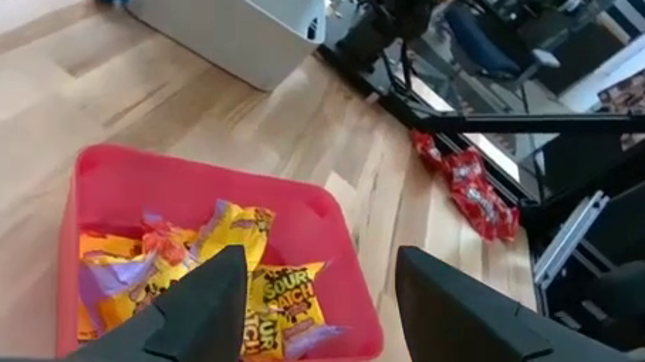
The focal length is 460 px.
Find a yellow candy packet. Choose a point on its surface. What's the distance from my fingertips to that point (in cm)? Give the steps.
Where the fingertips would meet: pixel (326, 270), depth ≈ 11.0 cm
Yellow candy packet: pixel (239, 226), depth ≈ 30.7 cm
Forward = object depth − fingertip depth = 30.7 − 11.0 = 19.7 cm
Right of the fingertips ≈ -4.0 cm
Down from the fingertips ≈ 0.5 cm
Distance = √(forward² + right² + down²) = √(19.7² + (-4.0)² + 0.5²) = 20.1 cm
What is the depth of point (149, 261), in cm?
24.7
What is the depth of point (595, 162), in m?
0.62
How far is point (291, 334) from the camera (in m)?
0.30
